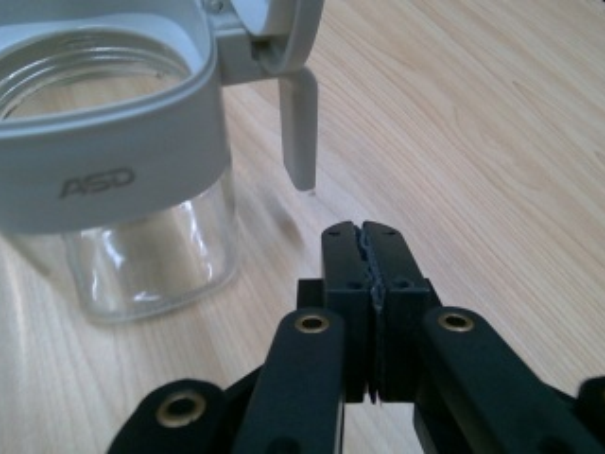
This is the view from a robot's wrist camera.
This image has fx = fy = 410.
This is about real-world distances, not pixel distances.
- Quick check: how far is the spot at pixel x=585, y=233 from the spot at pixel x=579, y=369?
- 7.9 cm
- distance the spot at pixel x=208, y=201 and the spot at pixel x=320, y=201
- 5.6 cm
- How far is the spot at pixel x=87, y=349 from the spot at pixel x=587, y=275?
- 23.0 cm
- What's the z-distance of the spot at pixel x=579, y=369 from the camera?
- 17.1 cm
